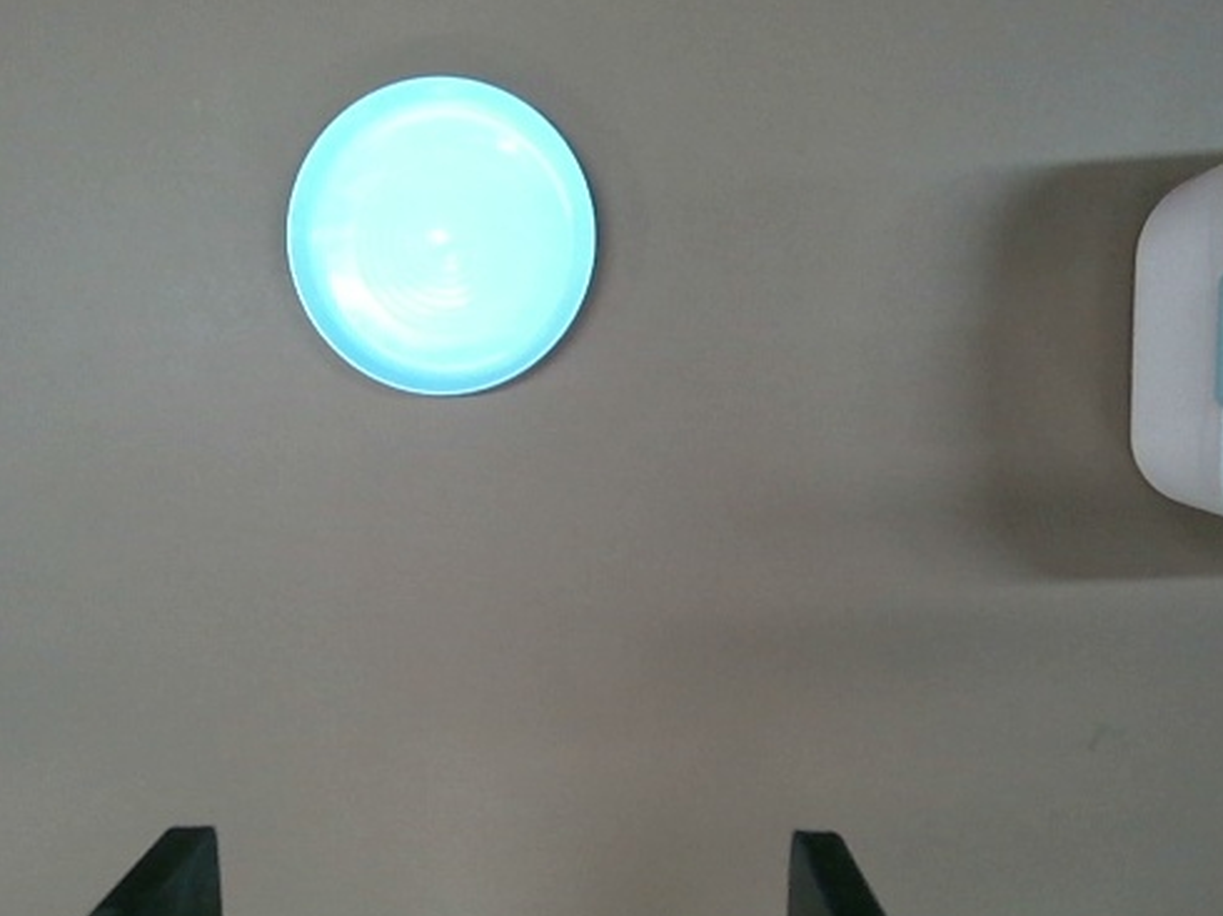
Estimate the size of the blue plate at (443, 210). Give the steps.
Real size ≈ 18.4 cm
Edges: (441, 78), (441, 393)
Size in pixels = 393 − 78 = 315 px
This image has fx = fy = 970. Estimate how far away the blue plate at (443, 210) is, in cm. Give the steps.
Depth = focal length × real size ÷ size in pixels = 970 × 18.4 ÷ 315 = 56.7 cm
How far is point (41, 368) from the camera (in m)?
0.609
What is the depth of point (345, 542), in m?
0.622
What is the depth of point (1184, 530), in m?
0.610
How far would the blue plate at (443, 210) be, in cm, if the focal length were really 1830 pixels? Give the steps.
Depth = focal length × real size ÷ size in pixels = 1830 × 18.4 ÷ 315 = 106.9 cm
